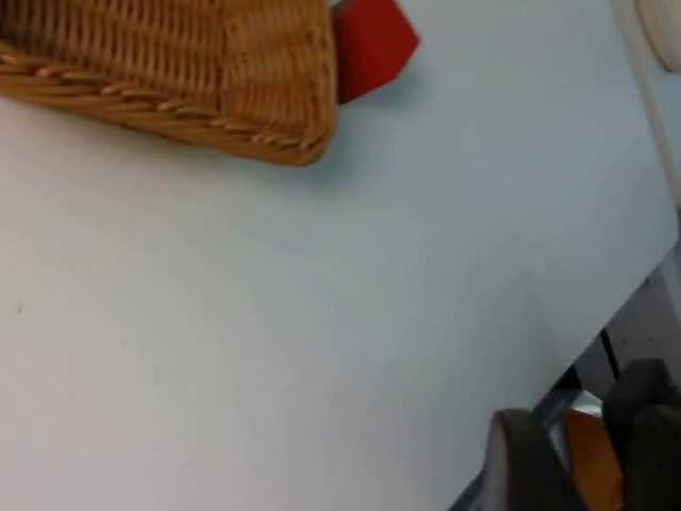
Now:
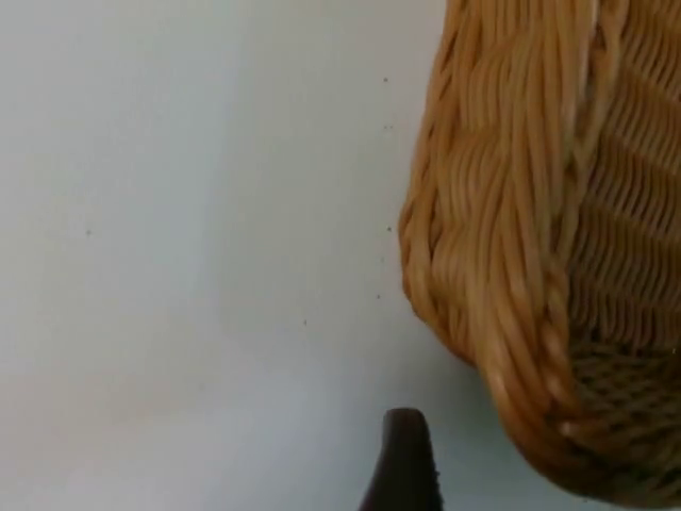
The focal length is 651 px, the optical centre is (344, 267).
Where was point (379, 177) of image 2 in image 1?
out of view
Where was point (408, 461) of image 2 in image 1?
on the gripper
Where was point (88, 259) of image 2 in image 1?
out of view
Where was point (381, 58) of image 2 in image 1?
out of view
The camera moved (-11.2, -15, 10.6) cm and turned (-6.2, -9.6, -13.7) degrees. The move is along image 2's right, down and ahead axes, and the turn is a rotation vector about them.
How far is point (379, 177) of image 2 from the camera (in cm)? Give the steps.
In image 1: out of view, so can't triangulate
Depth by eye: about 16.1 cm
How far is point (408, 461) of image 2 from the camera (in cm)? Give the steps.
In image 1: it moves with the camera, so can't triangulate
Depth by eye: about 9.5 cm
